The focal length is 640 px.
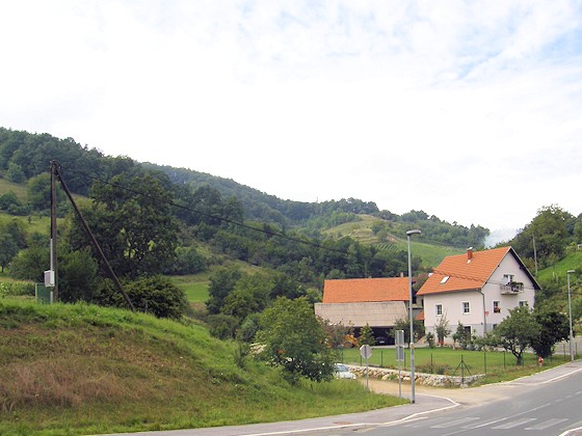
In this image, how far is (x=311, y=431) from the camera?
18975 mm

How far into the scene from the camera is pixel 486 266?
217 feet

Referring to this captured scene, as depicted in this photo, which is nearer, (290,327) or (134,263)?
(290,327)

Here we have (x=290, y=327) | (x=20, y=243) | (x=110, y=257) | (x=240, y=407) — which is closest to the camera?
(x=240, y=407)

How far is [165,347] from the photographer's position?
2584 cm

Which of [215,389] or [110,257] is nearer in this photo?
[215,389]

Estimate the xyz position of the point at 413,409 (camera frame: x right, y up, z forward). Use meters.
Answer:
(5.02, -7.89, 26.32)

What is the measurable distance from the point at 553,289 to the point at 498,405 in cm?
5051

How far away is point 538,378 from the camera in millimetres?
38460

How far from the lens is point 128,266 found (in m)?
61.6

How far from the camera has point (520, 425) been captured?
773 inches

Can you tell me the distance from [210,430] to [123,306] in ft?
61.9

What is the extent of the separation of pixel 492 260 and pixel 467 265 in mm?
3222

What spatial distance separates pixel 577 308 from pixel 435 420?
138 feet

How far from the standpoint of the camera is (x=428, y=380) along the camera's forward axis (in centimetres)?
3918

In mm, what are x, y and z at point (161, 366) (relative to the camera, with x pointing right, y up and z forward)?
(-4838, -5576, 23813)

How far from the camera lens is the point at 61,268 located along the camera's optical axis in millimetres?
40016

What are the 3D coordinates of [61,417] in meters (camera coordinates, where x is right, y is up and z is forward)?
(-6.62, -5.78, 18.37)

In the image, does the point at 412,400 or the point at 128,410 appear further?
the point at 412,400

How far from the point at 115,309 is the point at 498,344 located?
92.8 ft

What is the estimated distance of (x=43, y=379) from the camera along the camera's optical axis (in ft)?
63.8

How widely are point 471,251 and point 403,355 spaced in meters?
41.5

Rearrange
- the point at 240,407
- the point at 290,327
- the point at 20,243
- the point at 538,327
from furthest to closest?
1. the point at 20,243
2. the point at 538,327
3. the point at 290,327
4. the point at 240,407
